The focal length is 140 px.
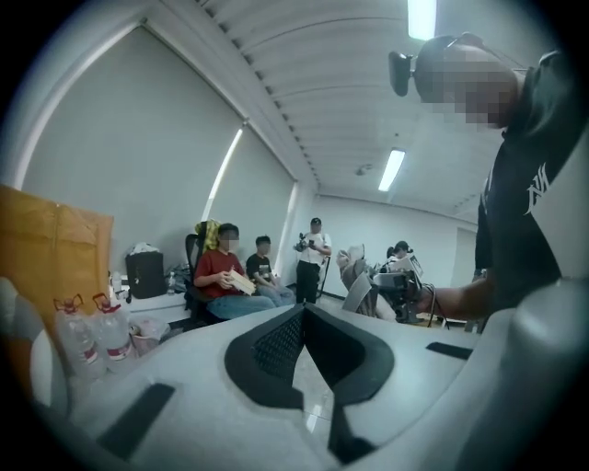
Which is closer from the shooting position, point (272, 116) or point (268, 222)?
point (272, 116)

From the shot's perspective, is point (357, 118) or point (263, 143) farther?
point (263, 143)

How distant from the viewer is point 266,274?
192.4cm

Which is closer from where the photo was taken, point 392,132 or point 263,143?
point 392,132

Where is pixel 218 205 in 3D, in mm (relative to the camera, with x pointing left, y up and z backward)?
(1020, 361, -1603)

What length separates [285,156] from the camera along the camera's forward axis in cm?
240.5

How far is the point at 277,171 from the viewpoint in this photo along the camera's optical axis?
251.3 cm

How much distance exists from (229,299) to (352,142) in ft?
8.619

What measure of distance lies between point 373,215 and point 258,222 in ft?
8.559

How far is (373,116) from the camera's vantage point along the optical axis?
1.344m

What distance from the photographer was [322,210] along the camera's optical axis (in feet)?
11.847

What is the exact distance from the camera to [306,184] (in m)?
3.256

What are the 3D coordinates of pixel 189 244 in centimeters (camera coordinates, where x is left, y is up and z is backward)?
(101.1, -9.5, -108.4)

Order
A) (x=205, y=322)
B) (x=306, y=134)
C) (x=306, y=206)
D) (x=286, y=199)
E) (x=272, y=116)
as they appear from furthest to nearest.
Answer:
(x=306, y=206), (x=286, y=199), (x=306, y=134), (x=272, y=116), (x=205, y=322)

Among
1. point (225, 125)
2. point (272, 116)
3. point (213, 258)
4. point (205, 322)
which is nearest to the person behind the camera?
point (205, 322)

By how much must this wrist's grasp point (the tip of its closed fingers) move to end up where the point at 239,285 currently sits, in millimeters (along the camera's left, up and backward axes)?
(474, -355, -898)

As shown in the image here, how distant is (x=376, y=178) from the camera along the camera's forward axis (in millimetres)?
2604

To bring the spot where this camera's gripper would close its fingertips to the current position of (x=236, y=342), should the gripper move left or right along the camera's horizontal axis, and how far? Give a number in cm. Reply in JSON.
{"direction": "left", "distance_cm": 3.8}

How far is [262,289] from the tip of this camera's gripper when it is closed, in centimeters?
176.7

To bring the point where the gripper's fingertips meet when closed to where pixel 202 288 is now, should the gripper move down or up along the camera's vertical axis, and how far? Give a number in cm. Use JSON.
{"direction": "down", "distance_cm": 40.1}

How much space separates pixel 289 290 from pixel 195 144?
2.299m

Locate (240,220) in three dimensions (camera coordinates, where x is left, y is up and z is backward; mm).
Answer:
(859, 202, -1952)

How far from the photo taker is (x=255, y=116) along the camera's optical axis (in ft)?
5.007

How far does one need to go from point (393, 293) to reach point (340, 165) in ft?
9.530

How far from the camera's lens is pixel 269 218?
252.2 cm

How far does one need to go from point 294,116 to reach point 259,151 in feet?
2.511

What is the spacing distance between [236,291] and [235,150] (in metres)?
1.753
